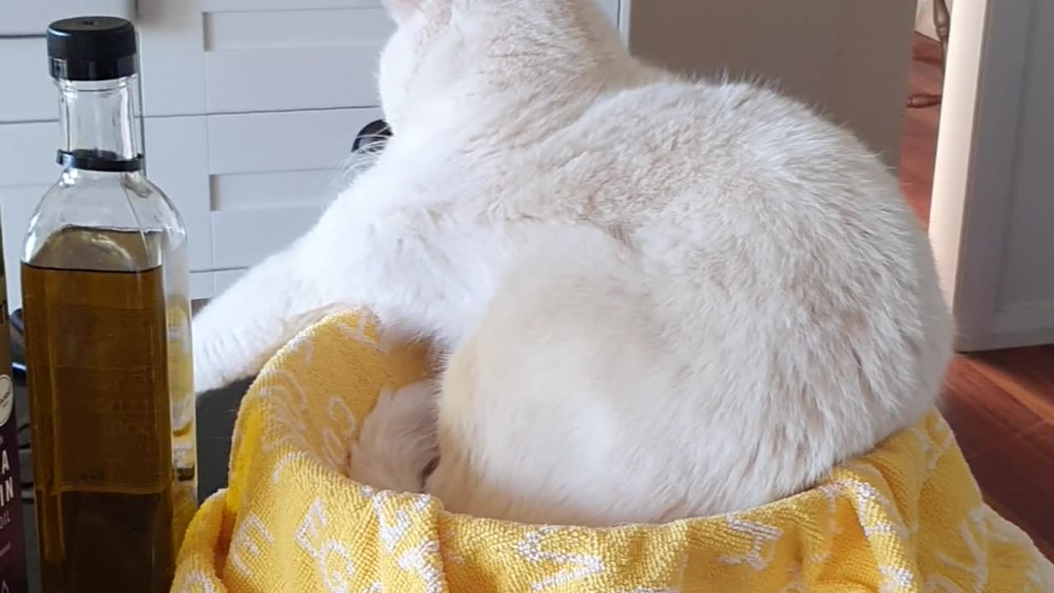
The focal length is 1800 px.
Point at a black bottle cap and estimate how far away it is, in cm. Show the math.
Location: (92, 49)
Endpoints: (48, 49), (135, 48)
Apparent span = √((135 − 48)² + (49 − 48)²) = 87 px
True span ≈ 3.6 cm
Distance = focal length × true span ÷ apparent span = 1800 × 3.6 ÷ 87 = 74.5 cm
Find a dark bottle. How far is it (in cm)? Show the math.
Location: (106, 333)
Endpoints: (94, 17), (115, 591)
Apparent span = √((115 − 94)² + (591 − 17)²) = 574 px
True span ≈ 25.1 cm
Distance = focal length × true span ÷ apparent span = 1800 × 25.1 ÷ 574 = 78.7 cm
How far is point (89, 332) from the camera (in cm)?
78.6
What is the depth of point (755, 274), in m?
0.88
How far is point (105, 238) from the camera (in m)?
0.79
